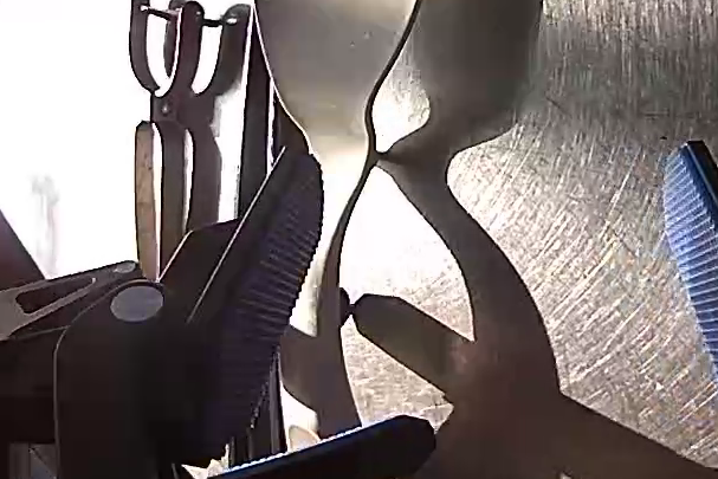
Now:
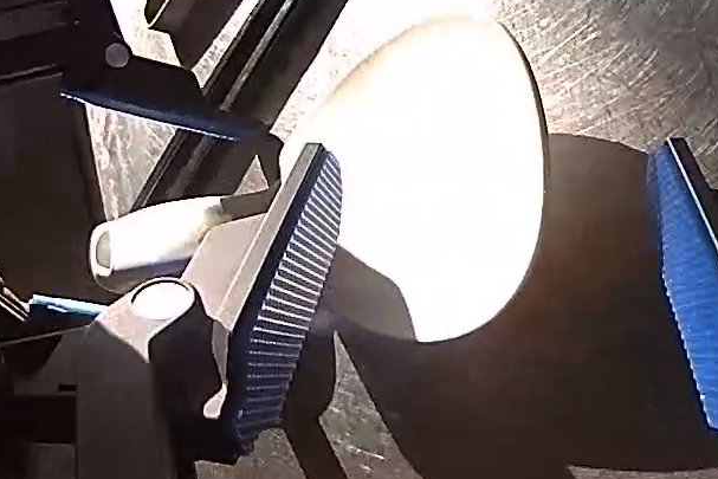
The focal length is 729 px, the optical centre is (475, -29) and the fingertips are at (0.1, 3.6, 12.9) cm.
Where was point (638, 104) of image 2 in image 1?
[524, 156]
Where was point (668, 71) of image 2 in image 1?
[531, 120]
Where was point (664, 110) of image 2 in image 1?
[543, 150]
